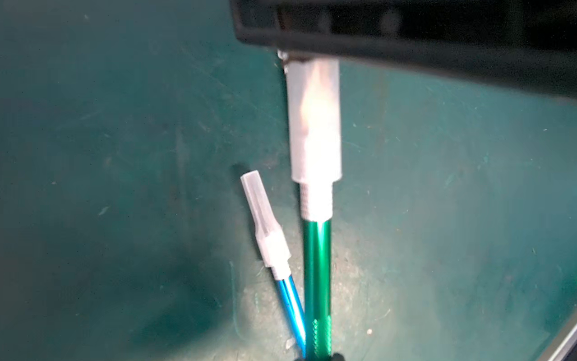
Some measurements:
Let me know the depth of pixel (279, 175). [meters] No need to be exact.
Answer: 0.15 m
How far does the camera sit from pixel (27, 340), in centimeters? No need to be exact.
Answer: 12 cm
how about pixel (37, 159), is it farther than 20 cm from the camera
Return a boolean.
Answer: false
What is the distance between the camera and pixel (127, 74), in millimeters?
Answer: 129 mm
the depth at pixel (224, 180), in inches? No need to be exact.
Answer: 5 in
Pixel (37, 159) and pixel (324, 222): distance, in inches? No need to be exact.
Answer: 4 in
